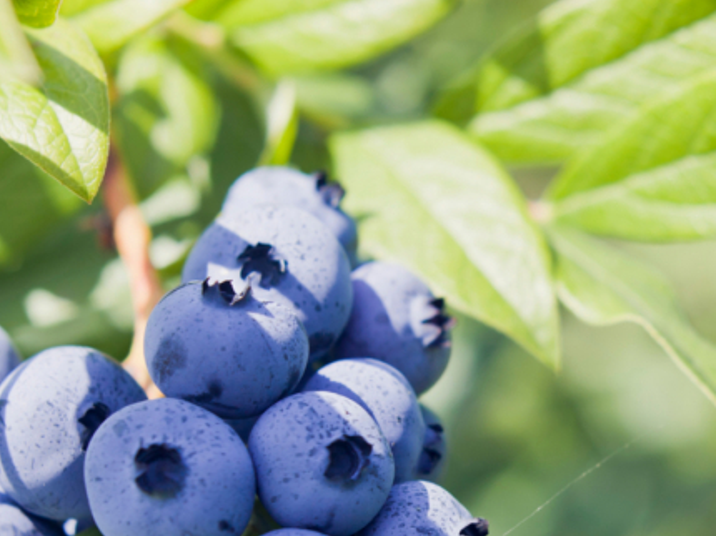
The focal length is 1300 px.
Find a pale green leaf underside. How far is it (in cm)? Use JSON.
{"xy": [452, 225], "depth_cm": 13.7}
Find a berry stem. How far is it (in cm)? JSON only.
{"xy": [132, 258], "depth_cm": 13.8}
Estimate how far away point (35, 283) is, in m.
0.160
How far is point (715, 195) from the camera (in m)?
0.142
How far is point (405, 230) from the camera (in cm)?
13.7
